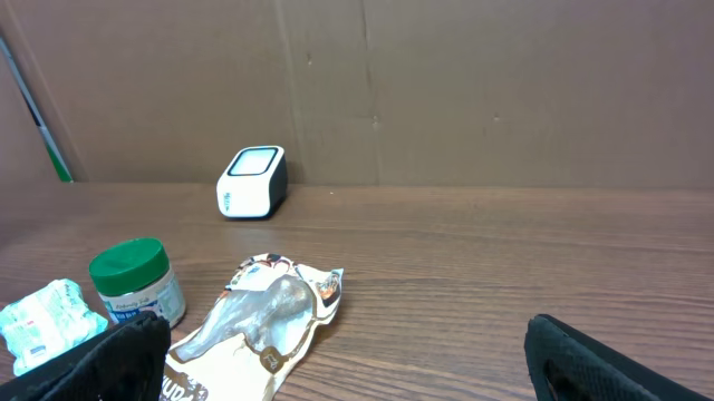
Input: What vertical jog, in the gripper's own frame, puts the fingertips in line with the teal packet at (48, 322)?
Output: 20.3 cm down.
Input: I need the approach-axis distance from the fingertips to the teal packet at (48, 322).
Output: About 21.4 cm.
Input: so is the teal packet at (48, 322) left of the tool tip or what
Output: yes
